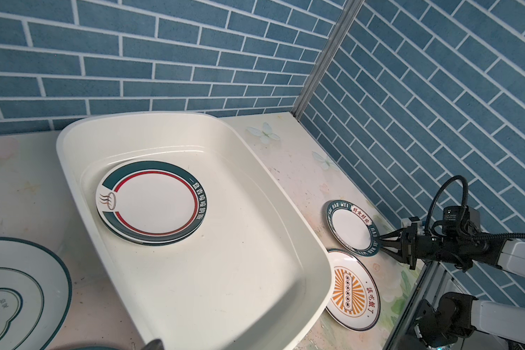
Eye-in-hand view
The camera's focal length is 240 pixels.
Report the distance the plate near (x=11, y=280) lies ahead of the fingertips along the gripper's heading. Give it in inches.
7.1 inches.
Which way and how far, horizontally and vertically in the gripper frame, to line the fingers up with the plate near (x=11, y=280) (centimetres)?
34.8 centimetres left and 12.5 centimetres down.
